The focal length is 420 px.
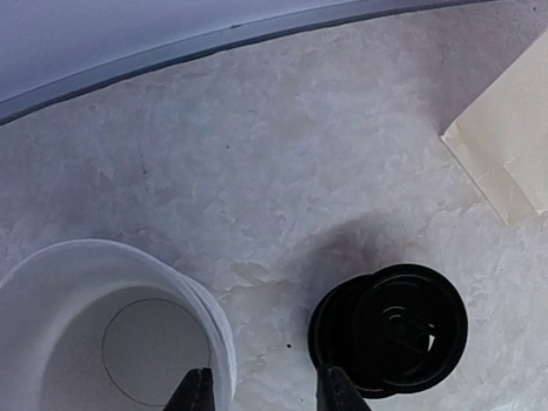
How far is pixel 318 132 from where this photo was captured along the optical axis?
35.6 cm

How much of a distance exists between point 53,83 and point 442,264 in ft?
1.306

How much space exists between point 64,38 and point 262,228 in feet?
0.796

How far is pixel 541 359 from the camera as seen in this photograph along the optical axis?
31.7 cm

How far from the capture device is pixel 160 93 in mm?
353

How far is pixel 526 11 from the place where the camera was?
431mm

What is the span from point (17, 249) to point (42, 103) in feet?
0.467

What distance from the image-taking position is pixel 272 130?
0.353 m

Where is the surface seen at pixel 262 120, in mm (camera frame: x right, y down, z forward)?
(-10, -74, 354)

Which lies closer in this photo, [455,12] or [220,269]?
[220,269]

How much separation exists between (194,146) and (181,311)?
0.174 m

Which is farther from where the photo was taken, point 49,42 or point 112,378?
point 49,42

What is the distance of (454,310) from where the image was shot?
26.7cm

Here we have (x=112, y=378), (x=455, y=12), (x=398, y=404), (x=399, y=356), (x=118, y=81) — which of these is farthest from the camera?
(x=455, y=12)

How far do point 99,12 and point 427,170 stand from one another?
0.320 meters

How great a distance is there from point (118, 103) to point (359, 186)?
22.4 cm

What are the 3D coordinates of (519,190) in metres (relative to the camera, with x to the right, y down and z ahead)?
(0.206, -0.010, 0.308)

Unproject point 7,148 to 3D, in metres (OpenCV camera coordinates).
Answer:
(-0.246, -0.050, 0.328)

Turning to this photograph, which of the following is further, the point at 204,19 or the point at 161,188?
the point at 204,19

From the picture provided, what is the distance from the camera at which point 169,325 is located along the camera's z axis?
20.2cm

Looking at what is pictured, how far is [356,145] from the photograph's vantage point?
0.356 metres

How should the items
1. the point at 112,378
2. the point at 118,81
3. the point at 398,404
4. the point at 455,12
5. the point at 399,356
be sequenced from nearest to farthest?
the point at 112,378 < the point at 399,356 < the point at 398,404 < the point at 118,81 < the point at 455,12

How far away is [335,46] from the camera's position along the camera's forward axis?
1.254ft
